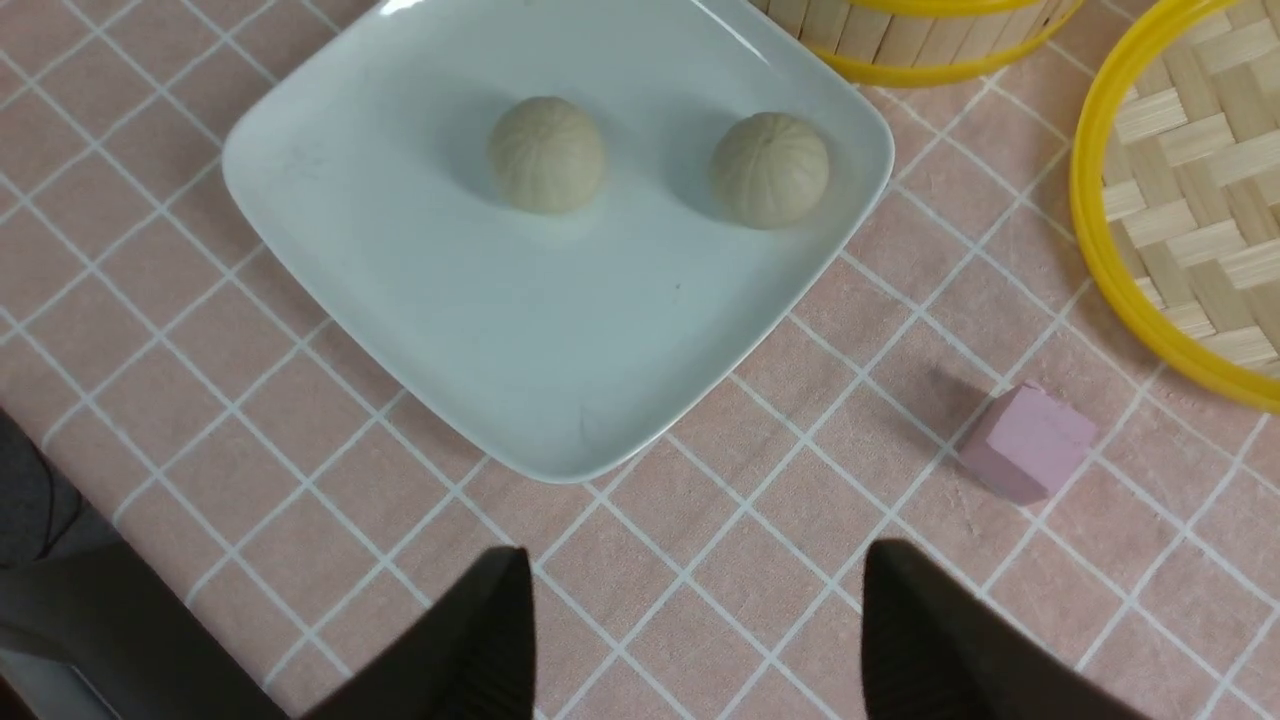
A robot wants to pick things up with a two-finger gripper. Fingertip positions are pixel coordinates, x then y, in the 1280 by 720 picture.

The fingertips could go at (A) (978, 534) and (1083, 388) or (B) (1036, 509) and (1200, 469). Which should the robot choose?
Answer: A

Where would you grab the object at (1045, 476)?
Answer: [[955, 411], [1075, 489]]

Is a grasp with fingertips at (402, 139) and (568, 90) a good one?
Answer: No

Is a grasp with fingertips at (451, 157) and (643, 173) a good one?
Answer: Yes

